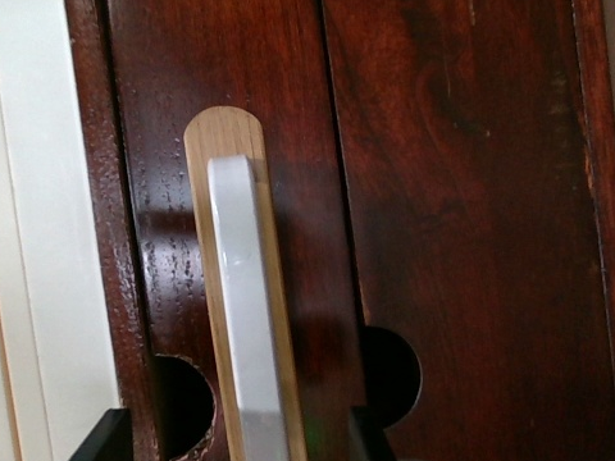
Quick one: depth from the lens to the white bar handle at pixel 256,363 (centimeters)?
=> 16 cm
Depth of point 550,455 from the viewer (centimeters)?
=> 20 cm
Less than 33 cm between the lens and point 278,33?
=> yes
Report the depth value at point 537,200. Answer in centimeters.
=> 20 cm
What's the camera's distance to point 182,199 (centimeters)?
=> 19 cm
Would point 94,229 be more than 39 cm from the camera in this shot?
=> no
